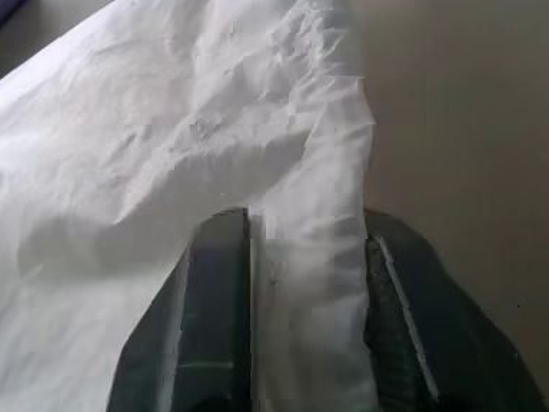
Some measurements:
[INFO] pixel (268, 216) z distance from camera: 3.7 inches.
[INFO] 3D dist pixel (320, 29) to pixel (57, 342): 3.3 inches.
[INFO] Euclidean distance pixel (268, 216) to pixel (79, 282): 2.1 inches.
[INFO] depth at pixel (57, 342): 4.5 inches.
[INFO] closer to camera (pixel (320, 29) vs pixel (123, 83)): Pixel (320, 29).
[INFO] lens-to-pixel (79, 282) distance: 4.8 inches.
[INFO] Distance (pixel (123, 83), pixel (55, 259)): 2.3 inches.
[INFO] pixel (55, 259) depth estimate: 4.9 inches.
